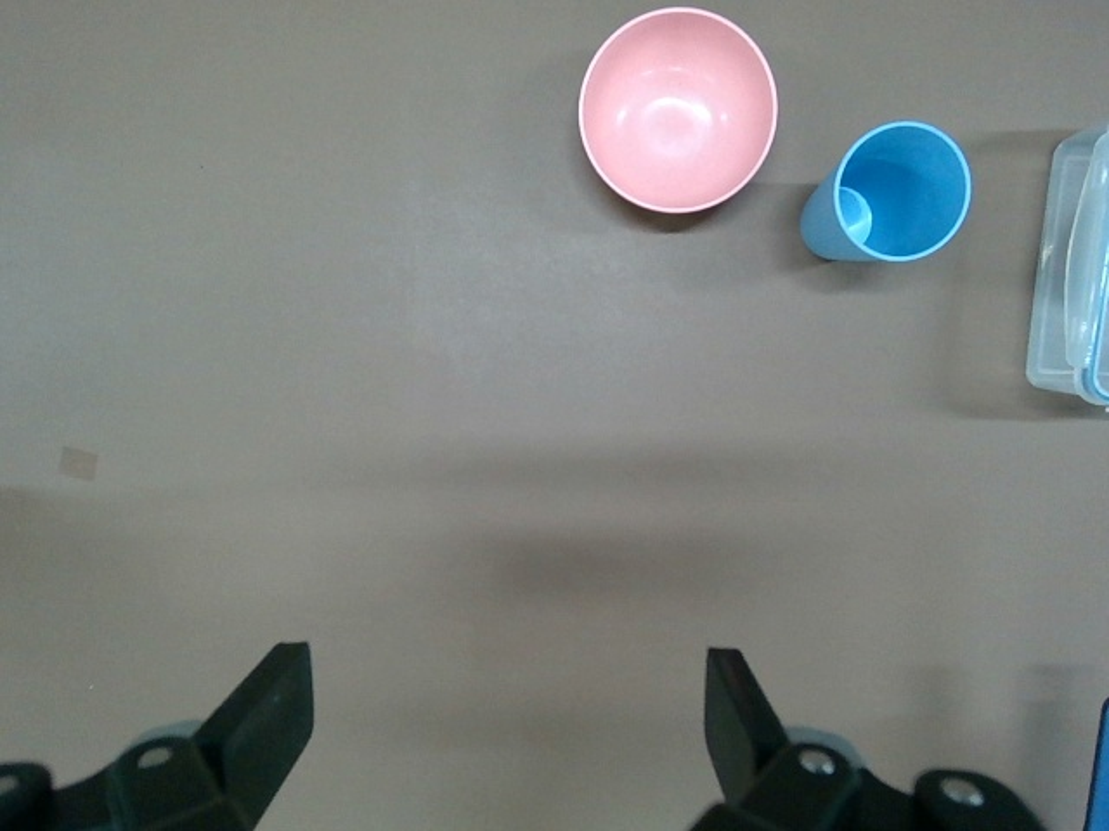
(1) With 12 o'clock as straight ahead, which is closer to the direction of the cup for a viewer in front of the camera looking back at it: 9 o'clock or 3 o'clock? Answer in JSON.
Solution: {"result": "9 o'clock"}
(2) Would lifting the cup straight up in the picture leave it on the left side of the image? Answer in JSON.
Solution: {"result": "no"}
